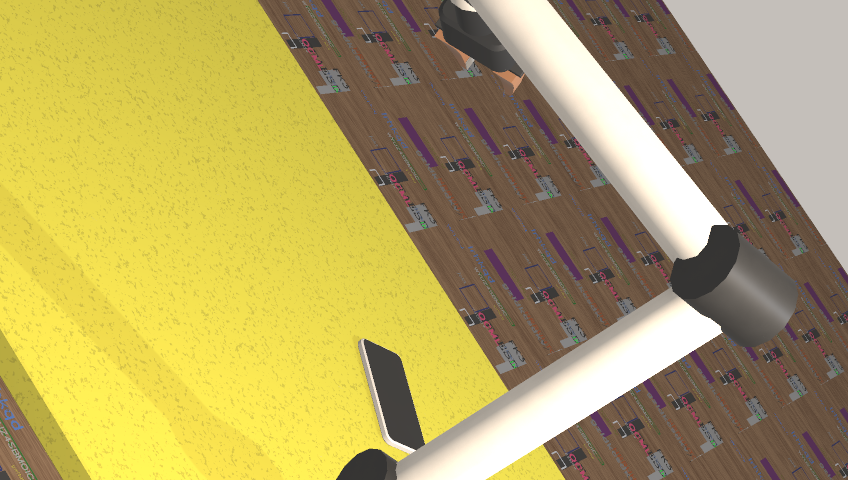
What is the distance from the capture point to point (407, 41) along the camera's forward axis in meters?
5.376

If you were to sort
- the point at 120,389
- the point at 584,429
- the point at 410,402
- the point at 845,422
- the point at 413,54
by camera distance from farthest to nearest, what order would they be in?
the point at 845,422, the point at 413,54, the point at 584,429, the point at 410,402, the point at 120,389

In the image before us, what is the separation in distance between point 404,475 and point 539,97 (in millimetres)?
3640

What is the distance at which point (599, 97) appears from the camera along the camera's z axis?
214.9 cm

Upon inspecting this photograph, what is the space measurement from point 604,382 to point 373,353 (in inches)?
21.32

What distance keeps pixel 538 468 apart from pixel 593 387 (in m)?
0.671

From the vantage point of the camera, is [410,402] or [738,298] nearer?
[738,298]

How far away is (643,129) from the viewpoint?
7.003ft

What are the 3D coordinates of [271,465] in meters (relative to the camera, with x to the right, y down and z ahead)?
(-0.150, 0.222, 2.336)

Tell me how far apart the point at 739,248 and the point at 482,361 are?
832 millimetres

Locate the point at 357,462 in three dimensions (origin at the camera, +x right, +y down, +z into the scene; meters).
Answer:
(-0.064, 0.212, 2.264)

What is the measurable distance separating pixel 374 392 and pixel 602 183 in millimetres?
3282

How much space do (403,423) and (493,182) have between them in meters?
2.744

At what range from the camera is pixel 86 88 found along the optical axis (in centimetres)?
248.1

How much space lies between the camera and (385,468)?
2225 millimetres

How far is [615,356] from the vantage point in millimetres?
2103

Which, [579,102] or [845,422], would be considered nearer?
[579,102]

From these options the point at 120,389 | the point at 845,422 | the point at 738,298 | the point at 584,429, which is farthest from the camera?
the point at 845,422

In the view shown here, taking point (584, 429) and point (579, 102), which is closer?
point (579, 102)

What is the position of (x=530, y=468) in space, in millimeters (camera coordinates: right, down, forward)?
(124, 266, 2760)

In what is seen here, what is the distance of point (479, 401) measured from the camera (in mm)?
2758

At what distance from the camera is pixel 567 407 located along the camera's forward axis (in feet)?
7.003

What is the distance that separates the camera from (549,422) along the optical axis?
214.7cm
